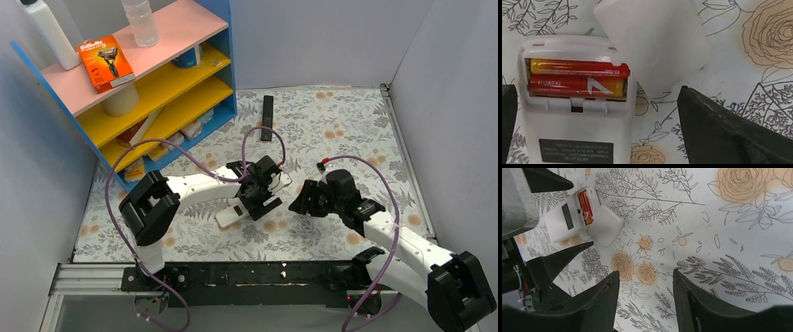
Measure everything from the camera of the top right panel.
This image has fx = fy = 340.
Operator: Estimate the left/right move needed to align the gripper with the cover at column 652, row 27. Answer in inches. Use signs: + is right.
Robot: 0.9
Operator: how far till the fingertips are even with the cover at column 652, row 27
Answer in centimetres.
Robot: 1.7
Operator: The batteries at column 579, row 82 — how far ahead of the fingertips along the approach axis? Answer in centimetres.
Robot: 0.5
